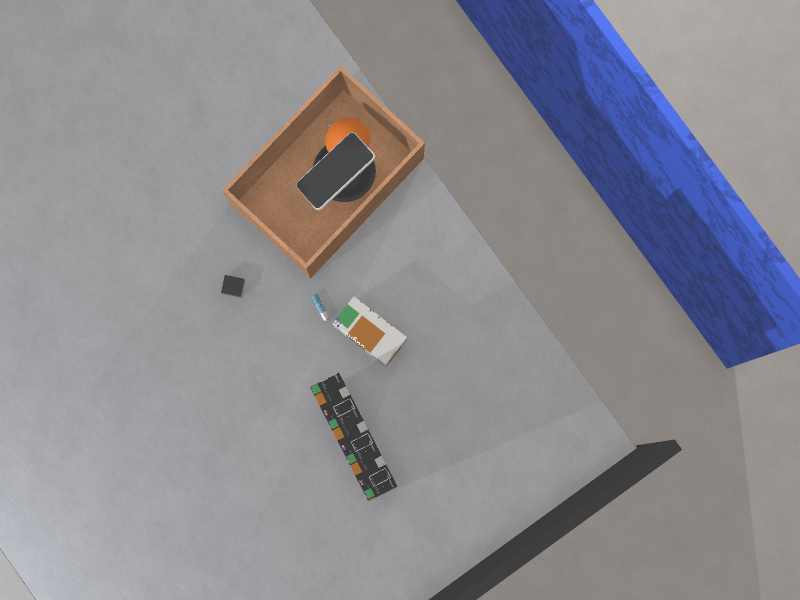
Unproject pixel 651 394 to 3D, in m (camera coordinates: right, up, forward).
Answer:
(0.552, -0.207, 4.380)

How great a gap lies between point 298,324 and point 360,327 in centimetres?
13.8

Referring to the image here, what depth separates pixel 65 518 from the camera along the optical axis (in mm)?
3568

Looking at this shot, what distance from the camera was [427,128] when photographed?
4.433m

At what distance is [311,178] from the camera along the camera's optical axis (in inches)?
138.01

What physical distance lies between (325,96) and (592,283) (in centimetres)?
107.9

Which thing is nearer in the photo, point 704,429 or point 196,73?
point 196,73

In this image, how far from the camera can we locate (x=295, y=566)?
3.560 meters

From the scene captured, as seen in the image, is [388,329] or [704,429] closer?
[388,329]

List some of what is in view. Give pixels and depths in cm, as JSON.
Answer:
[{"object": "box", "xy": [369, 331], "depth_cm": 352.0}]

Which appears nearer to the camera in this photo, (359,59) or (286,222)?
(286,222)

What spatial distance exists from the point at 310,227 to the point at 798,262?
131.1 cm

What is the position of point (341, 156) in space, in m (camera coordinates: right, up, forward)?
(-0.103, 0.252, 3.498)

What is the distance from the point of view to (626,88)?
11.540ft

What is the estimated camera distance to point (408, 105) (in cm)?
443.7

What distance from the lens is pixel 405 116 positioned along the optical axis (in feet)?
14.551

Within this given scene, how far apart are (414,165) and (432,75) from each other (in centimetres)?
89.4

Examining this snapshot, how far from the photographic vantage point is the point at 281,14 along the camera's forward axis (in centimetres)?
365.1
